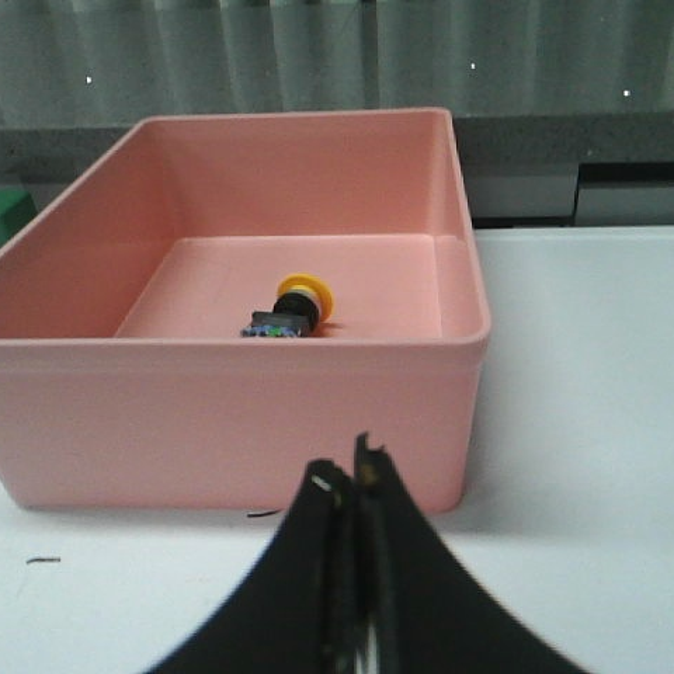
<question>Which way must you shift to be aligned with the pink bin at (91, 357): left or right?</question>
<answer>left</answer>
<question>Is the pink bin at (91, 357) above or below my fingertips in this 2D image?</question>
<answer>above</answer>
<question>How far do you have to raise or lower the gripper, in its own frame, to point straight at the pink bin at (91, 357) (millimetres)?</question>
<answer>41 down</answer>
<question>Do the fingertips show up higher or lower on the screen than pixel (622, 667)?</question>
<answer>higher</answer>
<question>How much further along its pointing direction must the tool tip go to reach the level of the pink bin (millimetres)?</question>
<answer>157</answer>
